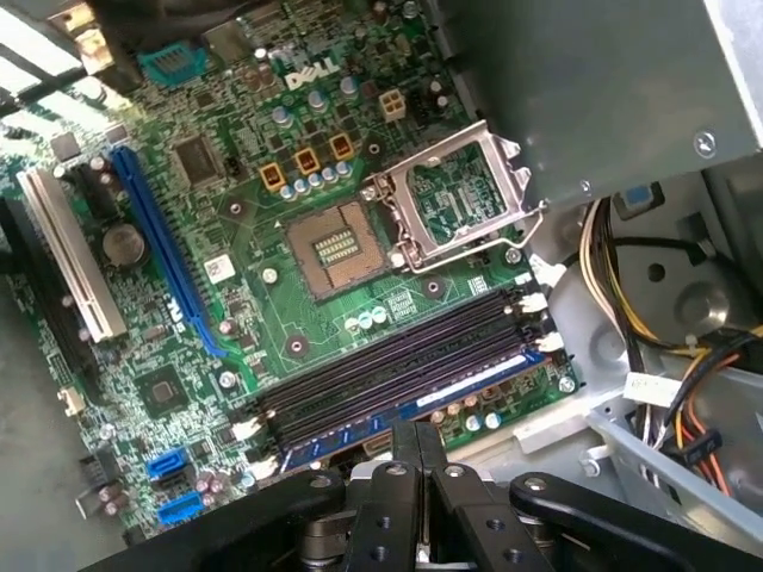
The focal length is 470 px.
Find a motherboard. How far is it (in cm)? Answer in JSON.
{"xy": [236, 294], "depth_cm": 23.6}
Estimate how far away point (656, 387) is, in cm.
21.7
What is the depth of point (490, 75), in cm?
21.3
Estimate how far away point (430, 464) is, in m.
0.127
